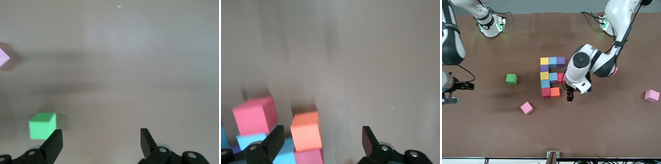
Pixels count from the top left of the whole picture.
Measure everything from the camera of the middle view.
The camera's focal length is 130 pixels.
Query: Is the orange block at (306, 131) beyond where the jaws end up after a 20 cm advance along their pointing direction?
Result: No.
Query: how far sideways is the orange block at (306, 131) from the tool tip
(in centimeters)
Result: left by 4.2
